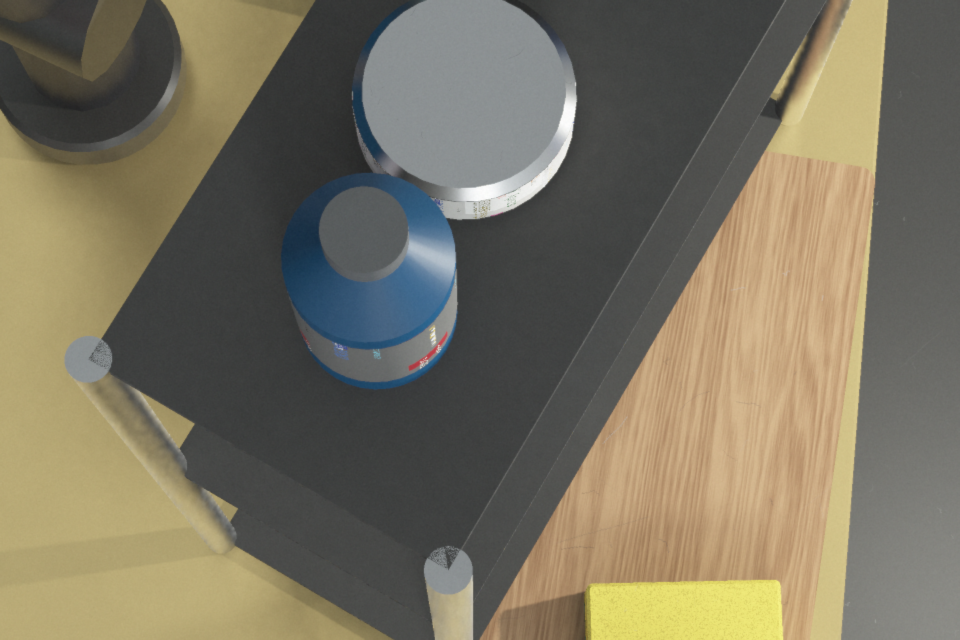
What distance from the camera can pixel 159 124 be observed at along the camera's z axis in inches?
59.49

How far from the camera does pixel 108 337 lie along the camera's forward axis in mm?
967

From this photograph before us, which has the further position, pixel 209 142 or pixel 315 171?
pixel 209 142

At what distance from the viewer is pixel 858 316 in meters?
1.51

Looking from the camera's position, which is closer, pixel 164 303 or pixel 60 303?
pixel 164 303

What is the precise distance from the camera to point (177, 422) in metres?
1.49

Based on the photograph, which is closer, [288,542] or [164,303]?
[164,303]

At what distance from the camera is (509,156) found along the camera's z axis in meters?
0.95

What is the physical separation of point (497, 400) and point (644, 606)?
19.53 inches

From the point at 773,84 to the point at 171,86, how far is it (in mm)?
410

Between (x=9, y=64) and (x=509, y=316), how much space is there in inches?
24.64

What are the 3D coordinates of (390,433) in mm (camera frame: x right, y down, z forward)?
(-34, 43, 959)

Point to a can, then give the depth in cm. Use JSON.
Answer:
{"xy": [465, 102], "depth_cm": 95.1}

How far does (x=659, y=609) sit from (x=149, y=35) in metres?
0.45

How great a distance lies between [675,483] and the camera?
4.867 feet

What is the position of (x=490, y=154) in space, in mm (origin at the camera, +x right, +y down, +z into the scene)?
(4, -62, 946)

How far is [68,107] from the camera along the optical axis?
149.3 centimetres

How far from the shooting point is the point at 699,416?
4.895ft
